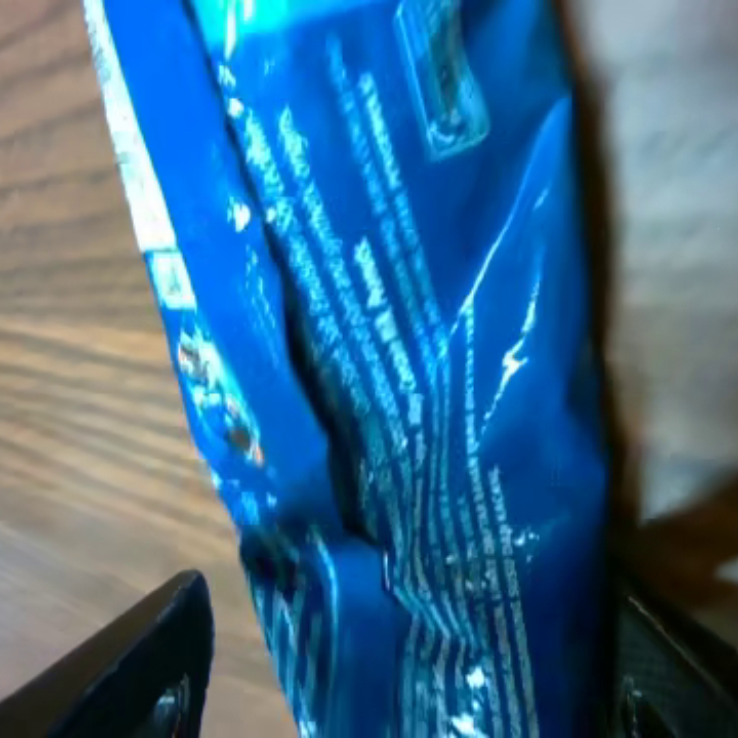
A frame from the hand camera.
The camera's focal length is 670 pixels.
Based on the wrist camera, what up or down move of the end effector aligns it with the blue packet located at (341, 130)?
[A] up 6.5 cm
[B] down 6.5 cm

[A]

How far should you strafe to line up with the blue packet (centimeters)?

Left 0.6 cm

